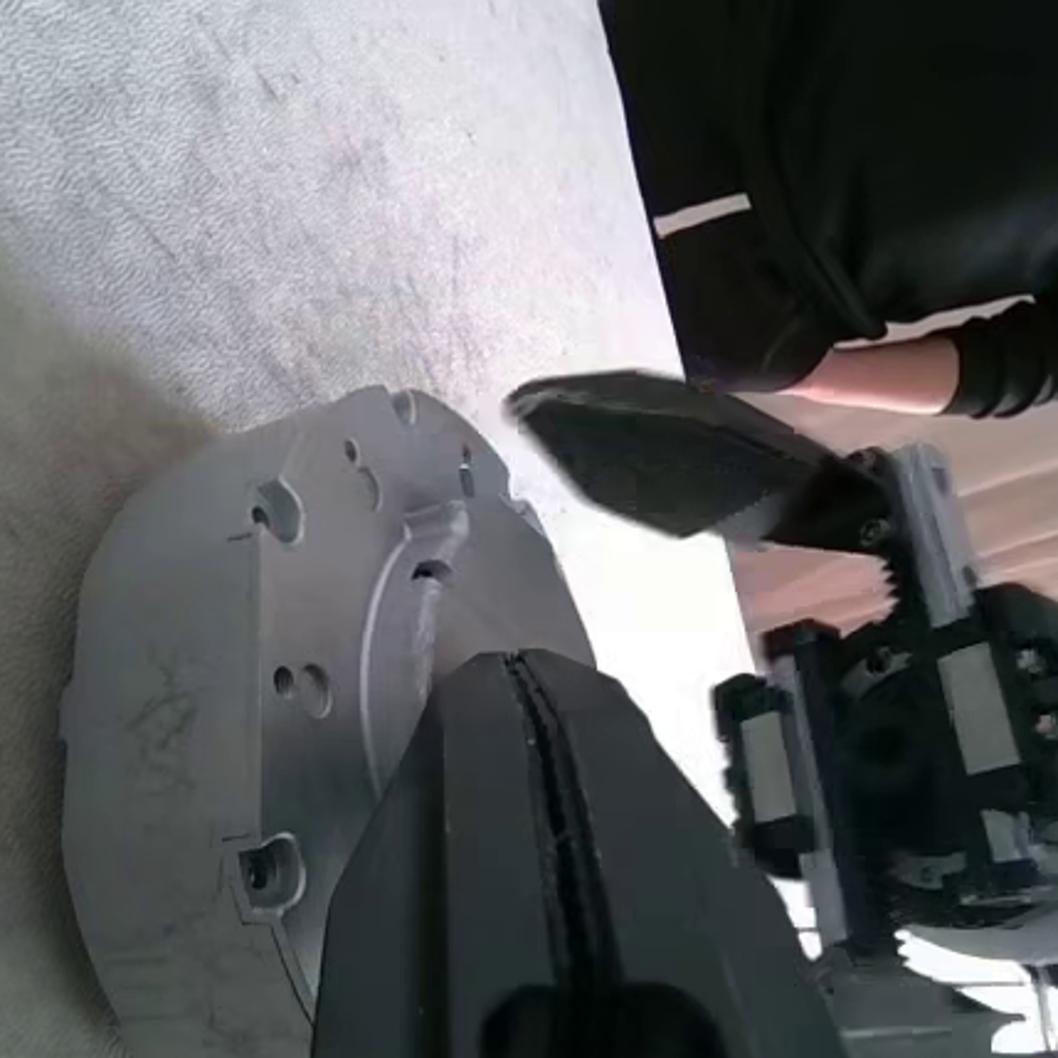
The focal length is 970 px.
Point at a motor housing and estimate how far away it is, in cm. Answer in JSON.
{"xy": [166, 817], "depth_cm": 9.2}
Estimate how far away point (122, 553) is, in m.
0.11
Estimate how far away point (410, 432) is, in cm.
13.1
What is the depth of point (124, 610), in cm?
10.3
